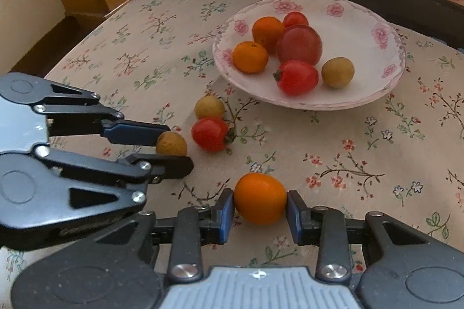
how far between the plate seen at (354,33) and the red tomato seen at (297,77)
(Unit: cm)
It's about 11.4 cm.
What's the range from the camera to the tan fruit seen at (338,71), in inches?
The camera is 7.8 in from the tan fruit seen at (338,71).
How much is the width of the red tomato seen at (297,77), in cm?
About 3.4 cm across.
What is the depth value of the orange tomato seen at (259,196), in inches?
Close to 5.2 in.
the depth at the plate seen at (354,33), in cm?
I'd say 25.0 cm.
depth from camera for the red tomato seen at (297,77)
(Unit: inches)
7.7 in.
